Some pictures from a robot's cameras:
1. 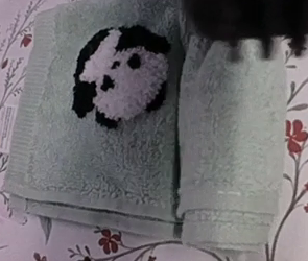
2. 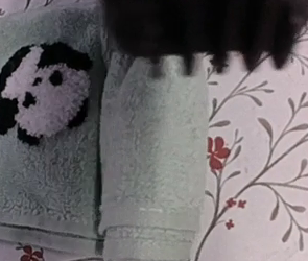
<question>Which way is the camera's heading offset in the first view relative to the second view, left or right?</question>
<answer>Left.</answer>
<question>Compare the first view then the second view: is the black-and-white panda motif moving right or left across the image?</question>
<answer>Left.</answer>
